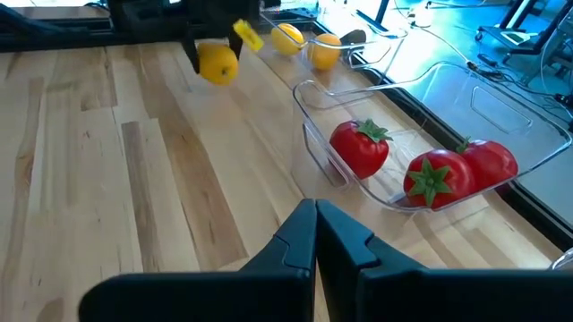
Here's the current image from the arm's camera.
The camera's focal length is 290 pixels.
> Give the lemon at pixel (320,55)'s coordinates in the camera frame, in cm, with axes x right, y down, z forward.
[5.2, -18.7, 50.7]
